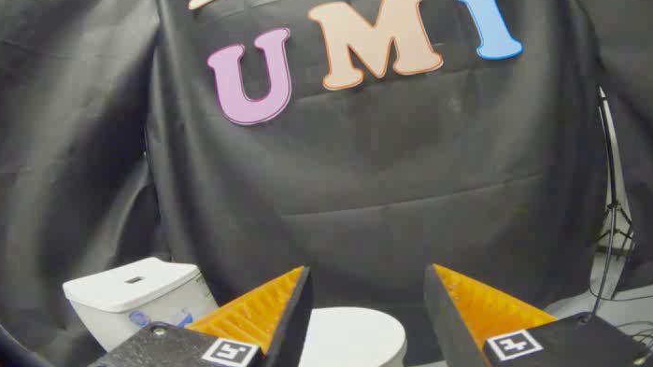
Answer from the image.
How much distance separates the camera from point 332,111 in cm? Use a full sentence.

In this image, the depth of point 332,111 is roughly 77.6 cm.

Estimate depth: point 177,140. Answer in cm. Use a full sentence.

From where the picture was taken, point 177,140 is about 88.0 cm away.

Using depth, how far is the black cloth wall at pixel 382,165 from point 397,208 in cm? Use a full sentence. If something is missing from the image, reply "unknown".

The actual distance between the black cloth wall at pixel 382,165 and point 397,208 is close to 13.5 cm.

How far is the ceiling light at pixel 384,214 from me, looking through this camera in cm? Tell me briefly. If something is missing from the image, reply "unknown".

unknown

